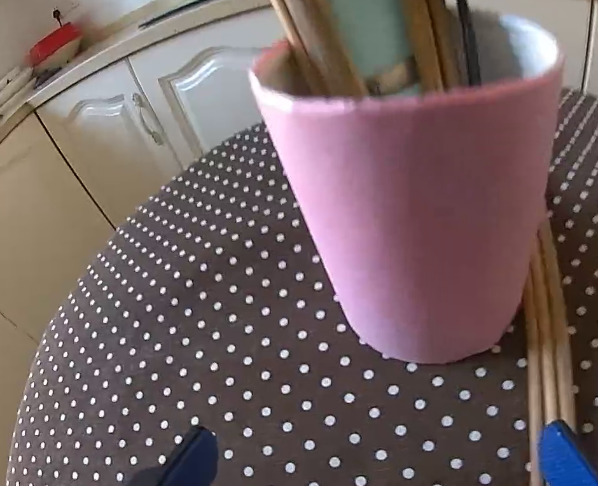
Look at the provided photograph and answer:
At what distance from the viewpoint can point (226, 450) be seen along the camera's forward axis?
0.140 m

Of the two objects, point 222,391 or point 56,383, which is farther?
point 56,383

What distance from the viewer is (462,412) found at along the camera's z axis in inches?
4.82

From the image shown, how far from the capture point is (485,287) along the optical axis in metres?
0.108

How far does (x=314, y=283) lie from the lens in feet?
0.612

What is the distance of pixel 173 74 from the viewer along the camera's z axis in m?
0.709

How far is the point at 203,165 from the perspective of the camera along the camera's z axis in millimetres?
305

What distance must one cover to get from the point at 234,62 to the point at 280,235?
56.9 cm

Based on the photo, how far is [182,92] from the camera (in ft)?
2.432

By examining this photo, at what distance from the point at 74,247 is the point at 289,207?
1047 mm

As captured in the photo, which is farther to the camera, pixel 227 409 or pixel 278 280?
pixel 278 280

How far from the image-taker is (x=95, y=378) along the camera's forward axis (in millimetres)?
189

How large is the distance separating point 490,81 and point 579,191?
0.114 metres

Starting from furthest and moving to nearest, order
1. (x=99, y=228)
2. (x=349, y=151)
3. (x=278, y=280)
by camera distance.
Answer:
(x=99, y=228), (x=278, y=280), (x=349, y=151)

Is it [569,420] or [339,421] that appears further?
[339,421]

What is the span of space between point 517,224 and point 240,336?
129 mm

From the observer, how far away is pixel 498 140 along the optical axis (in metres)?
0.071

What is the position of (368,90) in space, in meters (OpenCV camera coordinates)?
(0.020, -0.049, 0.117)

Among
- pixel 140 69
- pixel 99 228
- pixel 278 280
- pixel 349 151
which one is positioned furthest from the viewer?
pixel 99 228

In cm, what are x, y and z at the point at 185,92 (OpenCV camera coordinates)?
(-23.9, -31.1, 73.9)

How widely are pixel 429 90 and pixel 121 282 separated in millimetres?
206

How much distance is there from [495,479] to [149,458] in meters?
0.145

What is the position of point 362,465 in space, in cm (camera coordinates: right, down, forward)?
(2.0, 7.8, 12.1)
